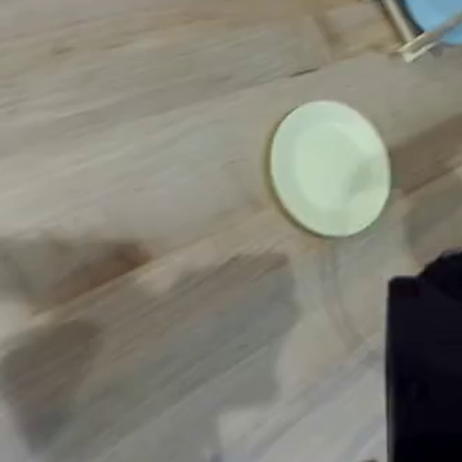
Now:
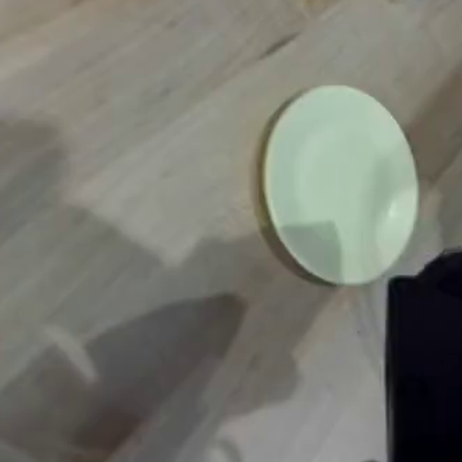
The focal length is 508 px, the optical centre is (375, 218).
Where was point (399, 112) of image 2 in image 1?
[387, 136]
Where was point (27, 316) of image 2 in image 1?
[113, 171]
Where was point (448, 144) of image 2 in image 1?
[426, 171]
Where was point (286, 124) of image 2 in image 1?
[298, 118]
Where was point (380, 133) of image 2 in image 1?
[367, 144]
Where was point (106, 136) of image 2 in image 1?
[184, 92]
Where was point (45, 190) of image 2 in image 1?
[143, 109]
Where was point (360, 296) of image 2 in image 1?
[328, 249]
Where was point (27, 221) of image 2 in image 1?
[129, 122]
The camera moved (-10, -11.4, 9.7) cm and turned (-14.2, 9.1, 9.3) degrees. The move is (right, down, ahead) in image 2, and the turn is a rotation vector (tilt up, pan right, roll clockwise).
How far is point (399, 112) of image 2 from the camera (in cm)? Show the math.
Same point in image 1: (387, 136)
Lens distortion: small
Corrected for the turn = (387, 136) rotated by (14.2, -9.1, -9.3) degrees = (278, 3)
Shift in x = 278 − 399 = -121 px
Pixels from centre = 278 − 375 = -97 px
Depth = (focal length × move right − pixels from centre × move ahead) ÷ shift = (508 × (-10) − (-97) × 9.7) ÷ (-121) = (-5080 − (-940.9)) ÷ (-121) = -4139.1 ÷ (-121) = 34.2 cm
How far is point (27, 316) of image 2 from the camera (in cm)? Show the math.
Same point in image 1: (113, 171)
Lens distortion: small
Corrected for the turn = (113, 171) rotated by (14.2, -9.1, -9.3) degrees = (-32, 85)
Shift in y = 85 − 316 = -231 px
Pixels from centre = 85 − 218 = -133 px
Depth = (focal length × move down − pixels from centre × move ahead) ÷ shift = (508 × (-11.4) − (-133) × 9.7) ÷ (-231) = (-5791.2 − (-1290.1)) ÷ (-231) = -4501.1 ÷ (-231) = 19.5 cm
